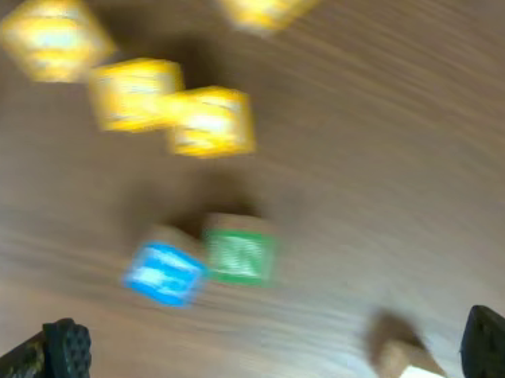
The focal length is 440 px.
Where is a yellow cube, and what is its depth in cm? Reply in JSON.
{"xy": [50, 35], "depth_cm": 20.3}
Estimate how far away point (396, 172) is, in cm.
27.0
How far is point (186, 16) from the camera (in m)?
0.236
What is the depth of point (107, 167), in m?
0.251
